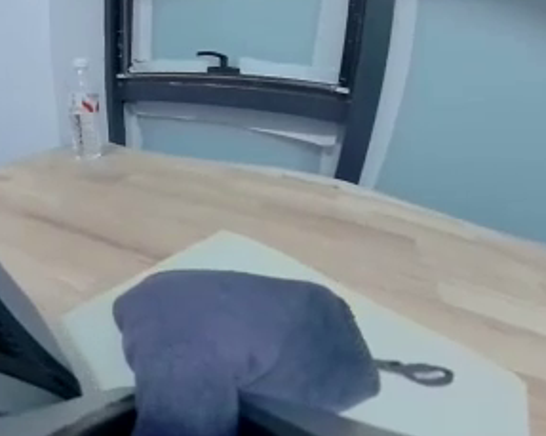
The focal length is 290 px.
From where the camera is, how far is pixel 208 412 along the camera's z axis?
2.78 inches

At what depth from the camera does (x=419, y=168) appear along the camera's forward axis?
0.959 m

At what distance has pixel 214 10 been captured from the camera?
901mm

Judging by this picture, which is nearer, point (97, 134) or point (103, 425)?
point (103, 425)

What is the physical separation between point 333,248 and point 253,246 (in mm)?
104

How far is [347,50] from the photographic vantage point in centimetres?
82.8

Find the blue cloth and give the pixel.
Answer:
[234,341]

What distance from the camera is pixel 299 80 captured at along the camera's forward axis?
902 mm

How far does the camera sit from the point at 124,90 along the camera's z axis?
1007mm

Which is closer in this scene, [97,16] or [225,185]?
[225,185]

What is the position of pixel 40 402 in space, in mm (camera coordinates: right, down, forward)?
(-64, 54, 55)

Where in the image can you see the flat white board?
(444, 412)

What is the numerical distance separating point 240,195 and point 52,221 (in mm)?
300

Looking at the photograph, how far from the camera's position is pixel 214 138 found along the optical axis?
1.066 meters

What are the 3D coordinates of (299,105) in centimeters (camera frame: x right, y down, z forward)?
(9.2, -35.0, 90.8)

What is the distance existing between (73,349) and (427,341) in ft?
0.972

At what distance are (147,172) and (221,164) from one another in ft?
0.561

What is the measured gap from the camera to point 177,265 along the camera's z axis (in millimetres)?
279

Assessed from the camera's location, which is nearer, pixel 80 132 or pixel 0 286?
pixel 0 286
